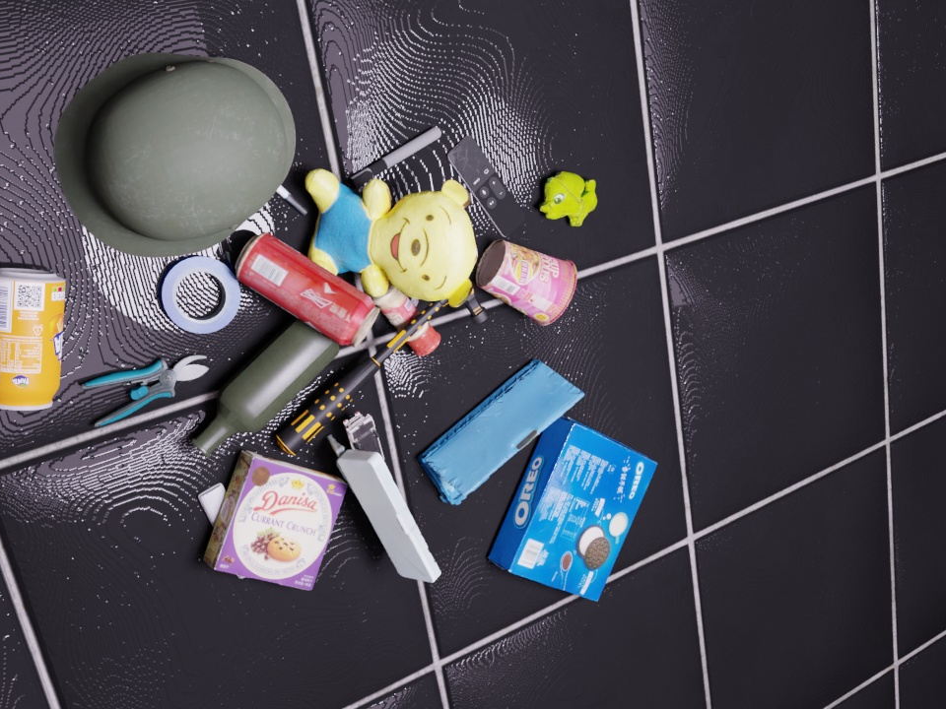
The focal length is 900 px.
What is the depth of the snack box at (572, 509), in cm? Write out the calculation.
Edges: (604, 435), (540, 584)
Real size parallel to the image plane ≈ 24.3 cm
Size in pixels = √((604 − 540)² + (584 − 435)²) = 162 px
Depth = focal length × real size / size in pixels = 900 × 24.3 / 162 = 135.0 cm
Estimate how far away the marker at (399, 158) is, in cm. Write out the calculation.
Edges: (351, 185), (441, 130)
Real size parallel to the image plane ≈ 13.3 cm
Size in pixels = √((441 − 351)² + (185 − 130)²) = 105 px
Depth = focal length × real size / size in pixels = 900 × 13.3 / 105 = 114.0 cm
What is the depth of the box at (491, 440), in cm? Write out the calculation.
Edges: (434, 484), (562, 376)
Real size parallel to the image plane ≈ 23.2 cm
Size in pixels = √((562 − 434)² + (484 − 376)²) = 167 px
Depth = focal length × real size / size in pixels = 900 × 23.2 / 167 = 125.0 cm
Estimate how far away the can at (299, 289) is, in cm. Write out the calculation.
Edges: (242, 249), (371, 330)
Real size parallel to the image plane ≈ 17.8 cm
Size in pixels = √((371 − 242)² + (330 − 249)²) = 152 px
Depth = focal length × real size / size in pixels = 900 × 17.8 / 152 = 105.4 cm
